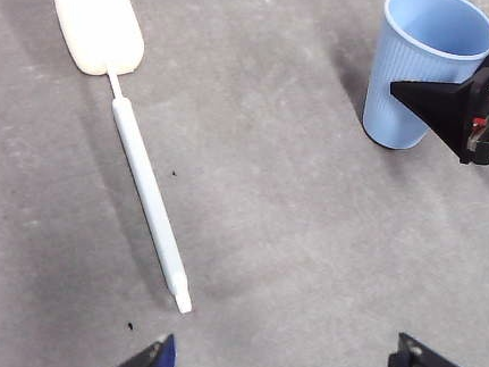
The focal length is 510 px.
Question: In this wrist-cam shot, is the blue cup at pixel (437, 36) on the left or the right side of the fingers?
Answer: right

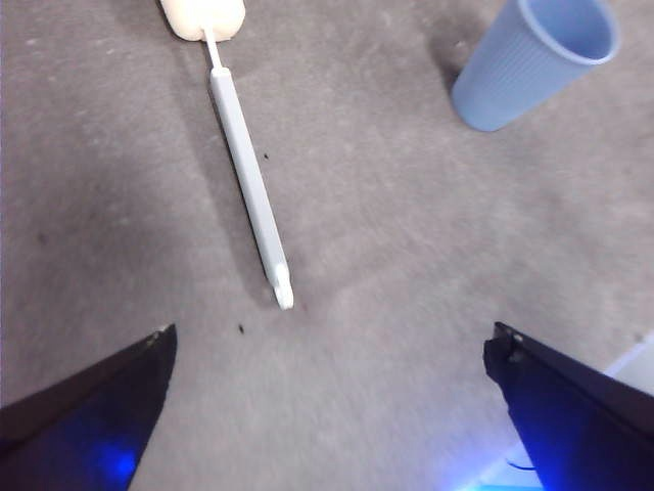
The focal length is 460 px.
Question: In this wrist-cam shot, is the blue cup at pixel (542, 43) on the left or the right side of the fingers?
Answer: right

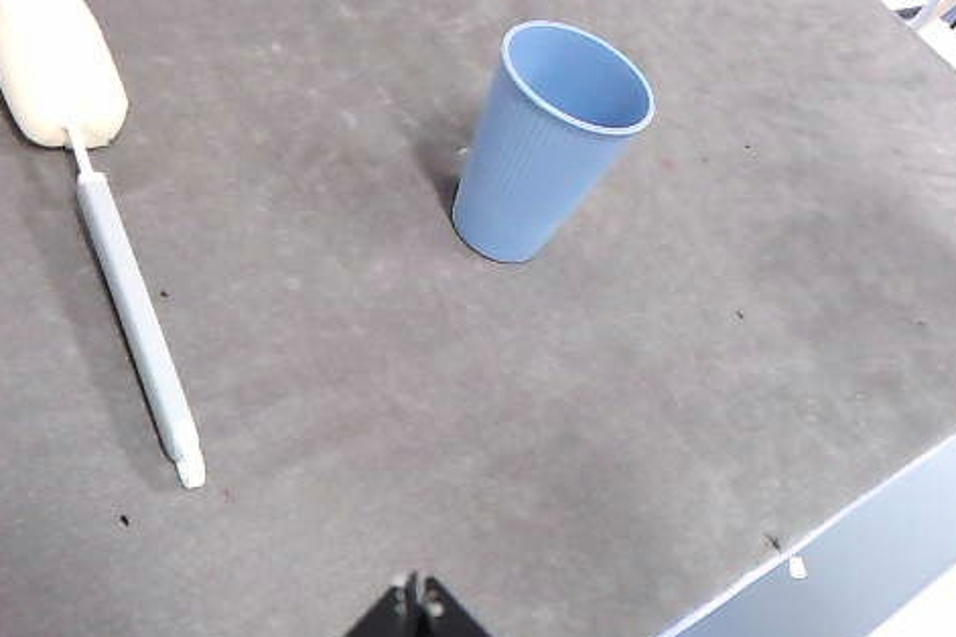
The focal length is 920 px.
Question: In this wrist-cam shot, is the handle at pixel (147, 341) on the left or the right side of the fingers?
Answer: left

